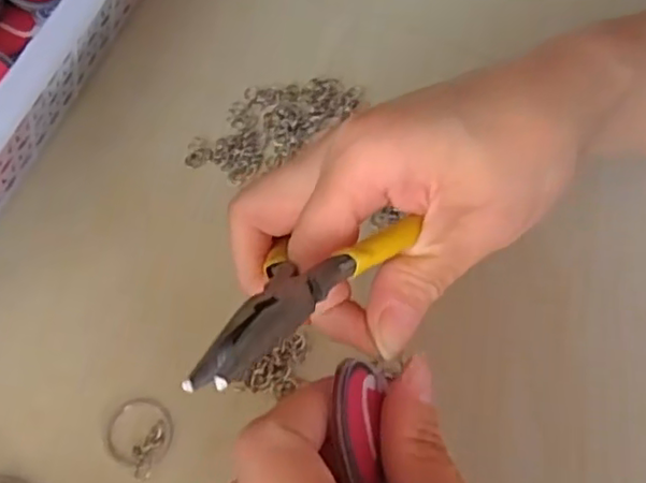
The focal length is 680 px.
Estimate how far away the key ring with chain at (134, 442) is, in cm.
24.8
